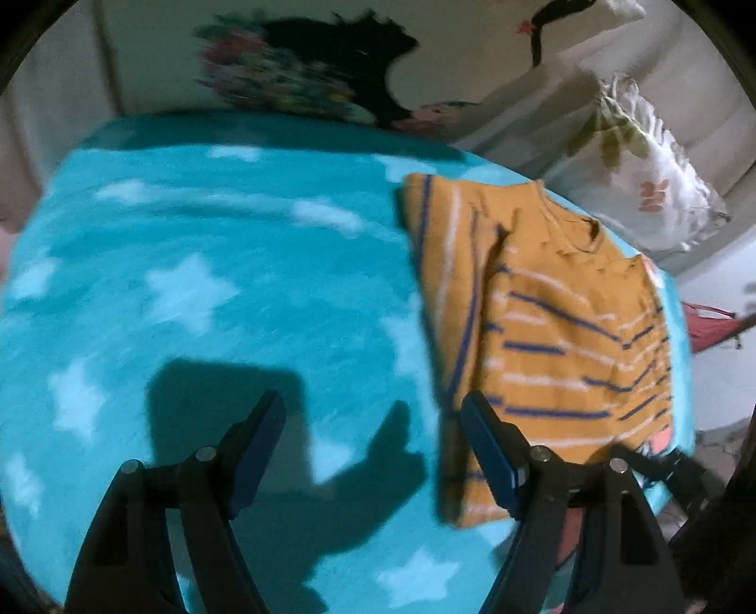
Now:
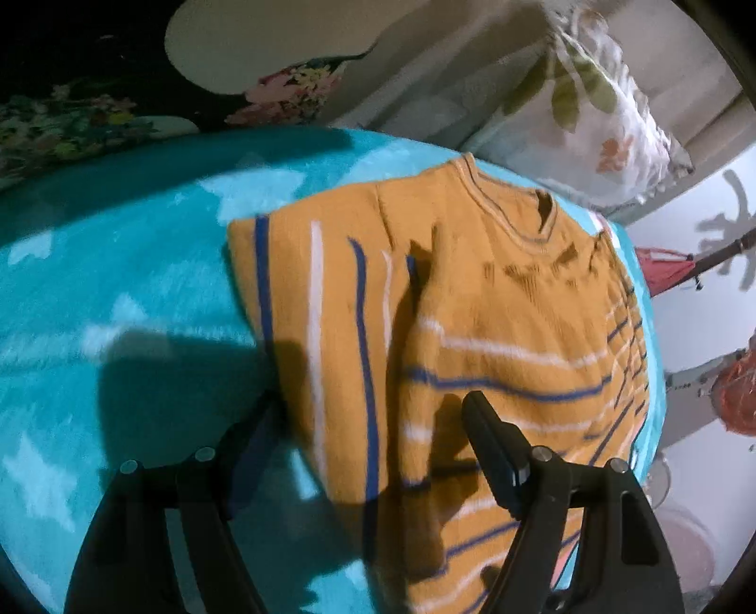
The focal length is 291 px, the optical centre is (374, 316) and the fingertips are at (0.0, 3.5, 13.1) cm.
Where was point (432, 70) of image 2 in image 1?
[521, 116]
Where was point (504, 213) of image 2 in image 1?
[561, 224]
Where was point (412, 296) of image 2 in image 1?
[498, 246]
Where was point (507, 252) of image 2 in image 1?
[560, 245]
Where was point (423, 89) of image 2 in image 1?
[513, 132]
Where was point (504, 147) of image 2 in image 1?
[568, 183]
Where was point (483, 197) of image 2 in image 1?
[546, 209]
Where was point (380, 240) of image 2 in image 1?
[481, 216]
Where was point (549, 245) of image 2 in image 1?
[594, 255]
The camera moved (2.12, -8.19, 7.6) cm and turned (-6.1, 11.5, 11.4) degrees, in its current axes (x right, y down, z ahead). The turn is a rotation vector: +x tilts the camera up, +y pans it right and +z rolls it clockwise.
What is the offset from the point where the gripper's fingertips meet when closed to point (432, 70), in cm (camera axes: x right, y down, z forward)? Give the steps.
Match in image 1: (521, 116)
Lens distortion: too large to triangulate
Depth by eye ≈ 17.9 cm
Right of the camera ≈ 5.0 cm
Down from the camera ≈ -21.2 cm
Offset = (right, down, depth) - fingertips = (5.0, -21.2, 17.9) - (0.0, 3.5, 13.1) = (5.0, -24.7, 4.8) cm
Between the fingers? no
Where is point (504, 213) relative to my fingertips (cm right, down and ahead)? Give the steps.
Match in image 1: (561, 224)
Lens distortion: too large to triangulate
Depth by eye ≈ 20.6 cm
Right of the camera ≈ 10.5 cm
Down from the camera ≈ -8.2 cm
Offset = (right, down, depth) - fingertips = (10.5, -8.2, 20.6) - (0.0, 3.5, 13.1) = (10.5, -11.7, 7.5) cm
Between the fingers? no
